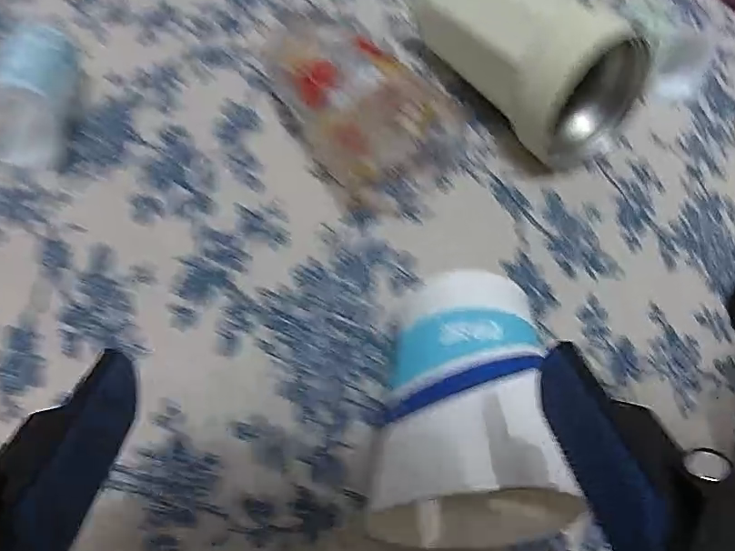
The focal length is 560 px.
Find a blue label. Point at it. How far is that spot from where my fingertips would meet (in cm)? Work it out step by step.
Where the fingertips would meet: at (339, 346), depth ≈ 13.1 cm
Blue label: at (455, 335), depth ≈ 17.5 cm
Ahead = object depth - fingertip depth = 17.5 - 13.1 = 4.4 cm
Right of the fingertips ≈ 3.8 cm
Down from the fingertips ≈ 0.9 cm
Total distance = √(ahead² + right² + down²) = √(4.4² + 3.8² + 0.9²) = 5.9 cm
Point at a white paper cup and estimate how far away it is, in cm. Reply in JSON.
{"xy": [469, 466], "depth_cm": 13.7}
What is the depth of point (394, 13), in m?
0.41
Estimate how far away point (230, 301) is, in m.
0.23
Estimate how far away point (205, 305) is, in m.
0.23
